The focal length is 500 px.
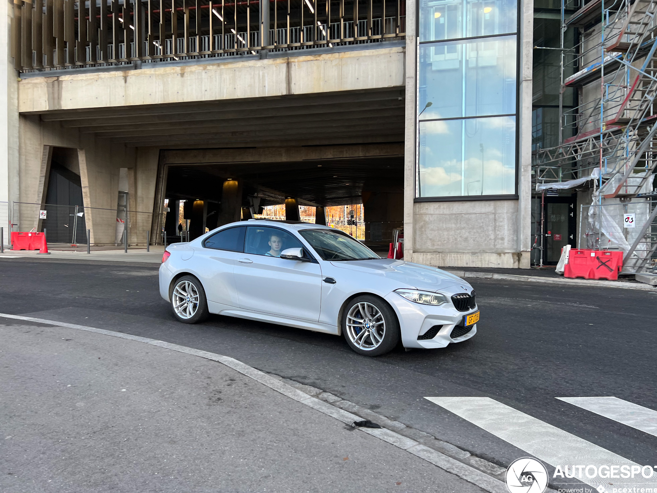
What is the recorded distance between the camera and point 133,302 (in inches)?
332

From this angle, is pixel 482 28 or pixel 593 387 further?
pixel 482 28

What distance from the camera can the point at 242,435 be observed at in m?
3.28

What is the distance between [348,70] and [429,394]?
17687 millimetres

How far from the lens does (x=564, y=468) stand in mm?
2918

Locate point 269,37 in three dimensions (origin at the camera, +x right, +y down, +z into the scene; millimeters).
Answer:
(-2565, -9029, 21612)

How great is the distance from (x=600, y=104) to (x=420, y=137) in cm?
605

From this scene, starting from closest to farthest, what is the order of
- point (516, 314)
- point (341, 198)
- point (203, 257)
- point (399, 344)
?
point (399, 344) → point (203, 257) → point (516, 314) → point (341, 198)

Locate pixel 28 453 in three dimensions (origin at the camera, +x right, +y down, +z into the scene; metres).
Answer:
(-1.80, 1.24, 2.98)

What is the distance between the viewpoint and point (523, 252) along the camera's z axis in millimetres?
15947

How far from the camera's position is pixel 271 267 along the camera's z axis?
6009 millimetres

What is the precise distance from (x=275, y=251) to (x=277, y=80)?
16.0m

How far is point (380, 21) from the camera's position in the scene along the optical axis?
21.0m

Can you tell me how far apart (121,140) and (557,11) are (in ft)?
80.5

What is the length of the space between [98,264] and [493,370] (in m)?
13.9

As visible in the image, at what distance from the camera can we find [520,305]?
28.6ft

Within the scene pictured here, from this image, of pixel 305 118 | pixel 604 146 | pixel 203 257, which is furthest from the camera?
pixel 305 118

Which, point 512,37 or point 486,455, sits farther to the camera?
point 512,37

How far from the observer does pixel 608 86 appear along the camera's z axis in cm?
1699

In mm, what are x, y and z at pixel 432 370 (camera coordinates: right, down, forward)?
(1005, 1205, 4833)

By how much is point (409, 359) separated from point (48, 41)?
85.8 ft

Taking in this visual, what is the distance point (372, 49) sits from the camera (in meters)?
20.0
